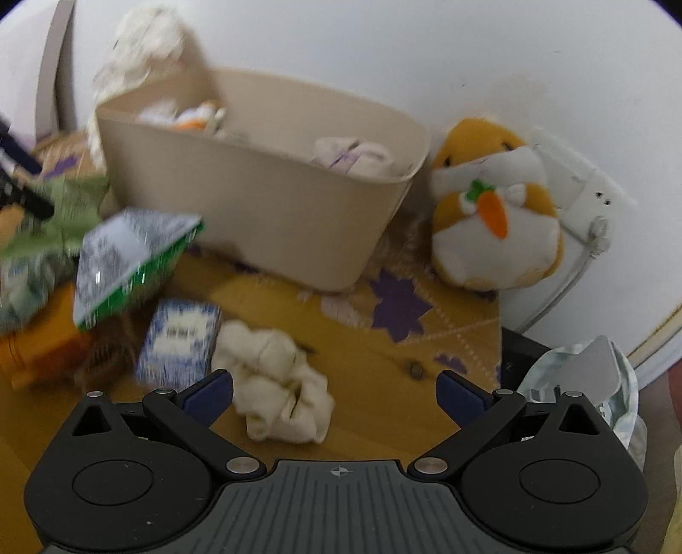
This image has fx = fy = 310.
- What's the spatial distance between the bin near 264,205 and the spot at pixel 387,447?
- 17.4 cm.
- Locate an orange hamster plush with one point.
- 495,213
